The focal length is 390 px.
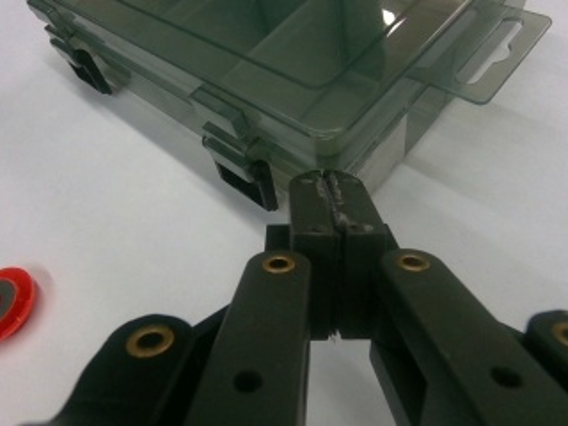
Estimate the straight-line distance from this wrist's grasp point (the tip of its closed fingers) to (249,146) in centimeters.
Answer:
3.5

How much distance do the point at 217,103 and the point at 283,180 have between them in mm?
32

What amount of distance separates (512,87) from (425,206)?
0.07m

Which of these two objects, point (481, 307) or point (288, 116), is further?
point (288, 116)

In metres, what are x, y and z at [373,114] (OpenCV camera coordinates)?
(0.023, -0.025, 0.099)

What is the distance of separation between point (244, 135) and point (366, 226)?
53 millimetres

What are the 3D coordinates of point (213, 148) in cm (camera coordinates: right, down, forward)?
(-2.3, -2.2, 13.0)

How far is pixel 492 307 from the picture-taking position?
0.11 metres

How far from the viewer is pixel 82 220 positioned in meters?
0.16

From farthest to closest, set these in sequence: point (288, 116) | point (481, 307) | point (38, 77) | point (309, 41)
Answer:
point (38, 77), point (309, 41), point (288, 116), point (481, 307)

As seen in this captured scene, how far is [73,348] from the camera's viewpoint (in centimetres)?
13.4

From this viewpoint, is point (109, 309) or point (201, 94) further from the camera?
point (109, 309)

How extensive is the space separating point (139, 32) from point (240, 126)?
59 mm

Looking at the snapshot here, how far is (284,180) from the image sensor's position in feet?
0.42

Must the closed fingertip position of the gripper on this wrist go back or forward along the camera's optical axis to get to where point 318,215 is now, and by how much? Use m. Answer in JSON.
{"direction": "back", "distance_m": 0.028}

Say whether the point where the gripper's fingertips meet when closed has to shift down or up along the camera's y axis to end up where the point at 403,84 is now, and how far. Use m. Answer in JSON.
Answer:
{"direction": "up", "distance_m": 0.041}

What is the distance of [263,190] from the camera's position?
0.426ft

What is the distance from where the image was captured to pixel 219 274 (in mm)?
136

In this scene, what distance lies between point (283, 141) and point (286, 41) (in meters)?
0.04

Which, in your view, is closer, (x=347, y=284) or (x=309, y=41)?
(x=347, y=284)

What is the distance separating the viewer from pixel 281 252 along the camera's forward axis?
0.256 feet

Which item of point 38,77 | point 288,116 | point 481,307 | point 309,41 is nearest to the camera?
point 481,307

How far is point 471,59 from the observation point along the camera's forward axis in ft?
0.38

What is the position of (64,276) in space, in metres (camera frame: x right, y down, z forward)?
(-0.084, 0.024, 0.150)

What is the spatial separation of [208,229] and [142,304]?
35 millimetres

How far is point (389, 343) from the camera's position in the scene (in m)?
0.07

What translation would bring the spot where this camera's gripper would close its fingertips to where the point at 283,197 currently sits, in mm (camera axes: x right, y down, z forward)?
(-12, -12, 32)
